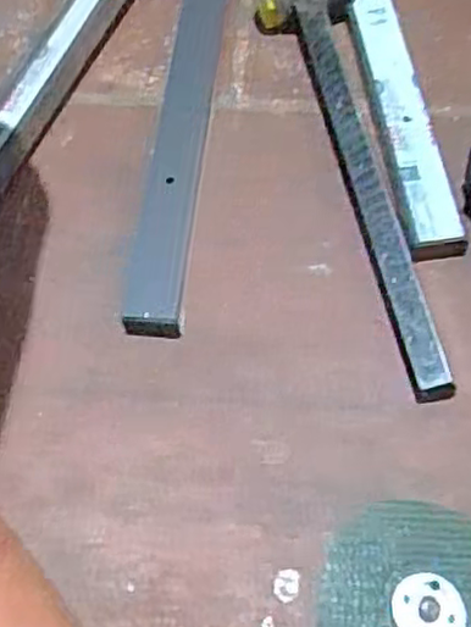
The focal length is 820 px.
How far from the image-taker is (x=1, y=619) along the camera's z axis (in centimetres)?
26.1

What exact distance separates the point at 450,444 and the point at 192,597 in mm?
169

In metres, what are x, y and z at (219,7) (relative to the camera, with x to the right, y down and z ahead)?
(-0.014, -0.251, 0.658)

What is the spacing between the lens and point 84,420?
1.665 ft

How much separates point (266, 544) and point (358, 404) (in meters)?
0.098

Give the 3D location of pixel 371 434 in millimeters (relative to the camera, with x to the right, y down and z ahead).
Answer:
(80, 71, 497)

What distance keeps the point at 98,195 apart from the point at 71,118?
7.3 centimetres

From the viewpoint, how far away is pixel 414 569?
37.1 centimetres

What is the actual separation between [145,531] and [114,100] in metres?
0.325

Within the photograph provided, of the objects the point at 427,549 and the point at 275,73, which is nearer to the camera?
the point at 427,549

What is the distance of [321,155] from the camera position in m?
0.585

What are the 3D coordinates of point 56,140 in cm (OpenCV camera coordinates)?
(-13.2, -12.7, 60.0)

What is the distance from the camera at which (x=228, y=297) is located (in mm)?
550

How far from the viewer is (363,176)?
0.567 meters

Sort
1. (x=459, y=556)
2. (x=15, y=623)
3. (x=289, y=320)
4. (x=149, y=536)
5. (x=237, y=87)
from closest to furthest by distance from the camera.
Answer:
(x=15, y=623) < (x=459, y=556) < (x=149, y=536) < (x=289, y=320) < (x=237, y=87)

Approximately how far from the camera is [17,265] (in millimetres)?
541

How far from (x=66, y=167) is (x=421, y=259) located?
0.260m

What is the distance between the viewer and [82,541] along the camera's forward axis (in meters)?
0.473

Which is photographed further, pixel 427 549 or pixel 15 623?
pixel 427 549

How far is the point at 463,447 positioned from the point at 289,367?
11.2 cm

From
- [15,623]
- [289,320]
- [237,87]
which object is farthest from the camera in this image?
[237,87]

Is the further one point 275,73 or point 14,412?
point 275,73

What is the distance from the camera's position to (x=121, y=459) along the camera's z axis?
0.496 meters
